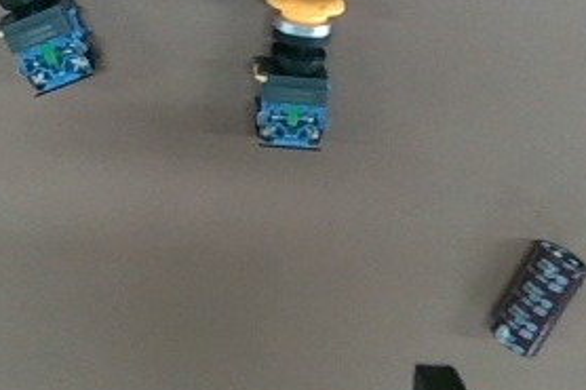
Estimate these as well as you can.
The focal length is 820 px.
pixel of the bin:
Not in the image.
